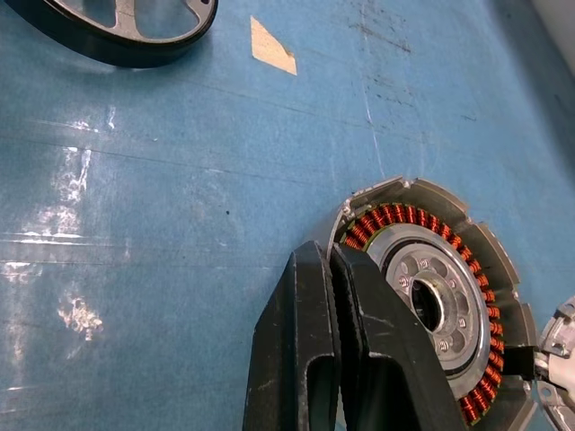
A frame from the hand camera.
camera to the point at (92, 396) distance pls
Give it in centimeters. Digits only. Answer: 9.5
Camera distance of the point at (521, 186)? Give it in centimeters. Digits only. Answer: 27.2
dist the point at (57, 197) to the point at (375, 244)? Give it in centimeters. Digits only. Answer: 10.2
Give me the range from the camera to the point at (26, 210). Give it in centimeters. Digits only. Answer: 10.2
